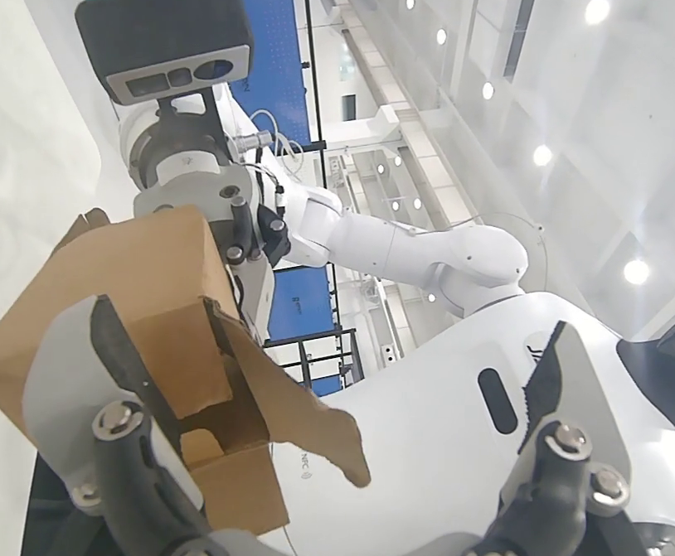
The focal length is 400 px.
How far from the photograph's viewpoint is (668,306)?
12.322 ft

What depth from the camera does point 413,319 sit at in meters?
5.894

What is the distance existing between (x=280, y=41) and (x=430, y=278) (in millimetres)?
2748

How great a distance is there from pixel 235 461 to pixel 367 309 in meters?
5.907

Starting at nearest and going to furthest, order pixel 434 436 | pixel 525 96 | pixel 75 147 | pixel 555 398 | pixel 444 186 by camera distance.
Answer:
pixel 555 398 → pixel 434 436 → pixel 75 147 → pixel 525 96 → pixel 444 186

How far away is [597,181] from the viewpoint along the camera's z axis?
4301 mm

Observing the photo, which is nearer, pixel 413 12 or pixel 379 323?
pixel 379 323

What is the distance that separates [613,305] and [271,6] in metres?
4.429

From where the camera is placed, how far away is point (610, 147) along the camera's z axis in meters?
4.242

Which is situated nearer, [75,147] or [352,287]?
[75,147]

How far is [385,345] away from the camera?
18.785 ft

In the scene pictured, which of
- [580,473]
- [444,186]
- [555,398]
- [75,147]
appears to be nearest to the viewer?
[580,473]

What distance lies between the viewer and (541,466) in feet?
0.233

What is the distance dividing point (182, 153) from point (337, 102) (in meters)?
7.477

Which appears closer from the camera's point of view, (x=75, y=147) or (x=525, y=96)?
(x=75, y=147)

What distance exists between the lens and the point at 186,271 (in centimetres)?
14.6

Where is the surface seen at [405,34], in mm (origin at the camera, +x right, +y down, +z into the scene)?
(1201, -4276, 7118)

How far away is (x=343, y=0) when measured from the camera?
749.6 cm

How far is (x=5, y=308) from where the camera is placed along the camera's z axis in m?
0.354

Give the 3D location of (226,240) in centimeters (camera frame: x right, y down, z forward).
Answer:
(-6.1, -2.0, 22.1)

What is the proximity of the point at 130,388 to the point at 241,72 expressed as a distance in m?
0.160

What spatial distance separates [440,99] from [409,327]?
3.784 metres

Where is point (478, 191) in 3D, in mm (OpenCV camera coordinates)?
(2066, -1258, 5823)
